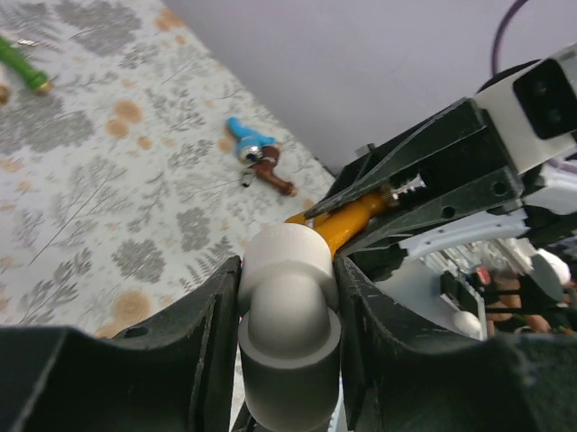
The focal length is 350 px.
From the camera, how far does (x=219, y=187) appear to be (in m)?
0.562

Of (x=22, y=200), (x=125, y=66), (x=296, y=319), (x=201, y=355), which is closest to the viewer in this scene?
(x=201, y=355)

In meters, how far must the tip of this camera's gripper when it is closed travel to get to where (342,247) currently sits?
0.076

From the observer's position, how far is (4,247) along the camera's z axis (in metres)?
0.344

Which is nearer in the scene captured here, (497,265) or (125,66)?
(125,66)

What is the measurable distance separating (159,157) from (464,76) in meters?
0.560

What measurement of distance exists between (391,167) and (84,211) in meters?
0.360

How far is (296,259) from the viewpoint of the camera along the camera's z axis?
12.0 cm

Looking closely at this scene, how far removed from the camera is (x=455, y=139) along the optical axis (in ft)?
0.704

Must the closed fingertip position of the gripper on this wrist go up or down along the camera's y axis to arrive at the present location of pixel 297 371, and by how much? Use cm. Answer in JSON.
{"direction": "down", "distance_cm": 2.5}

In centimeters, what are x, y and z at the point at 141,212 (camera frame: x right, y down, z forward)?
(-19.7, -0.5, 45.6)

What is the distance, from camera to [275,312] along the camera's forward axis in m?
0.106

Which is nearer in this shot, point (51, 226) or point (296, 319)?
point (296, 319)

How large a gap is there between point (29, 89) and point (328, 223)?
43.9cm

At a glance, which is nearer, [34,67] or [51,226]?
[51,226]

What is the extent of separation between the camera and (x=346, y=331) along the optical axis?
0.101 m

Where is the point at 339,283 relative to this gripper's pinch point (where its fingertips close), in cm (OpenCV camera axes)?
(1.7, 0.3, -2.9)

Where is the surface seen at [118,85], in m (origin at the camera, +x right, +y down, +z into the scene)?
(-0.260, -0.195, 0.520)

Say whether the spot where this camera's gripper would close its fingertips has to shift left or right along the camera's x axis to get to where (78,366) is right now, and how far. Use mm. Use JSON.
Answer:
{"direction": "left", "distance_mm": 20}

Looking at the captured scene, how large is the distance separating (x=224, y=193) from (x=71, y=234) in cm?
22.8

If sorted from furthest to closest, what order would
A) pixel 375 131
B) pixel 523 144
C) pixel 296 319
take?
pixel 375 131 > pixel 523 144 > pixel 296 319

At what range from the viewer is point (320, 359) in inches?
4.06

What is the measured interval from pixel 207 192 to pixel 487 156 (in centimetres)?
41.0

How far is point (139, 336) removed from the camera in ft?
0.221

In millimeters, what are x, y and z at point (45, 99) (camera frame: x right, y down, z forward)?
(-311, -147, 437)

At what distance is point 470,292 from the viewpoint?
37.08 inches

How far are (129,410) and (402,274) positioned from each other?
810 millimetres
